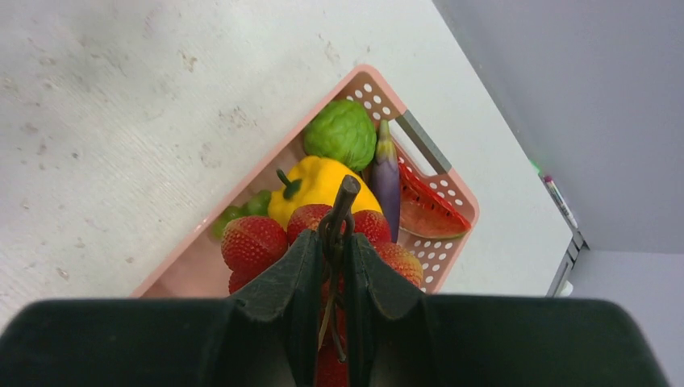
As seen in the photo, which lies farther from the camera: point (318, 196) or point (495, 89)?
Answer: point (495, 89)
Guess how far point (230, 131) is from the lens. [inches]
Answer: 13.4
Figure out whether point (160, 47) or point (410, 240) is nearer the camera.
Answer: point (160, 47)
